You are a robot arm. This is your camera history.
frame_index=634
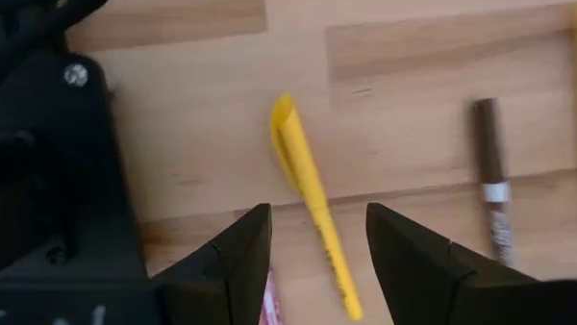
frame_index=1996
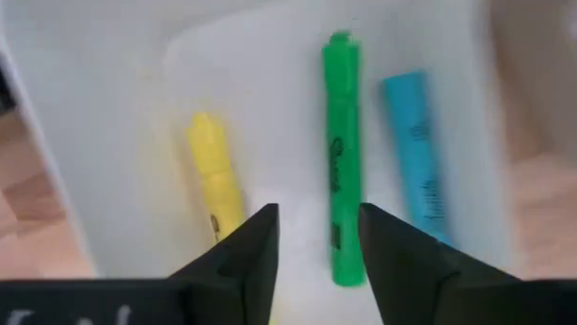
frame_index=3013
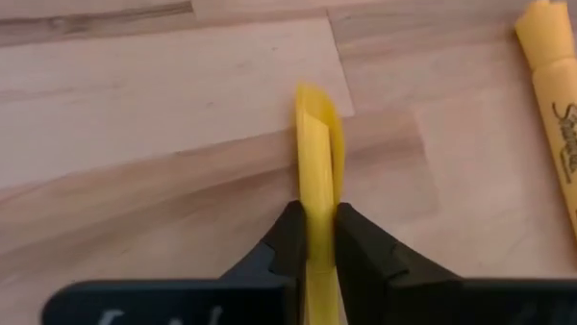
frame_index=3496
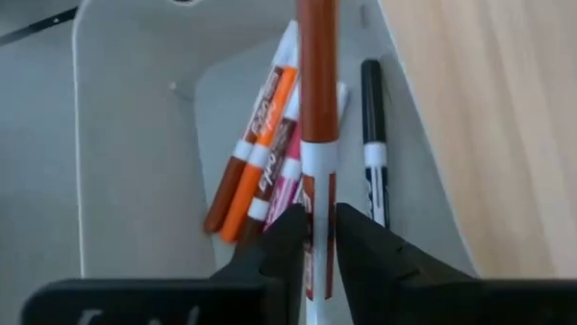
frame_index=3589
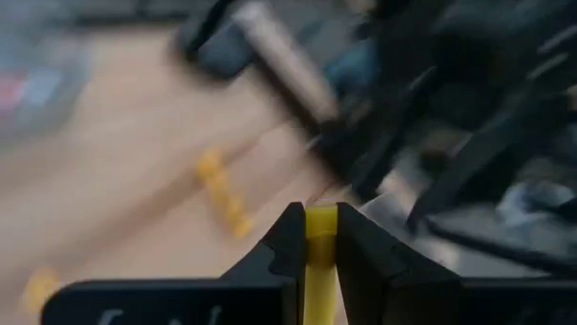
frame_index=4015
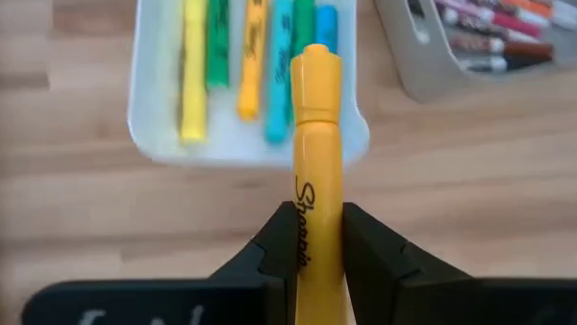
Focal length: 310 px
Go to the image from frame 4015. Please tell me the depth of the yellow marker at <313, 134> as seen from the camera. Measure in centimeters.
9.7
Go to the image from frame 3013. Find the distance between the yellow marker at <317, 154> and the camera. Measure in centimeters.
10.1
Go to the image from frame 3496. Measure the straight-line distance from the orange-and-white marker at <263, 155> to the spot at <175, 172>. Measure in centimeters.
5.2
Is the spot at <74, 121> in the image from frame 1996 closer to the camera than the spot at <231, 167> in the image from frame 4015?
yes
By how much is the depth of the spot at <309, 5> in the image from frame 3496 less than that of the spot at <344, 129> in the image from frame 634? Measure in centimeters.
8.8
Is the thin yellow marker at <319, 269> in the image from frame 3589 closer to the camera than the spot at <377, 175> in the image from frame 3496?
yes
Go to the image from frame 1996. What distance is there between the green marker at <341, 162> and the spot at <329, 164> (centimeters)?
0.6
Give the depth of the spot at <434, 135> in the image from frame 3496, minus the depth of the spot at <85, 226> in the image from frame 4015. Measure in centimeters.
-8.6
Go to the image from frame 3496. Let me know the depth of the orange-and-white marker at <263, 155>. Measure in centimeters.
17.7
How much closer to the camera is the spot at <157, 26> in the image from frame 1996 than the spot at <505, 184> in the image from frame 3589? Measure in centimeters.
4.8
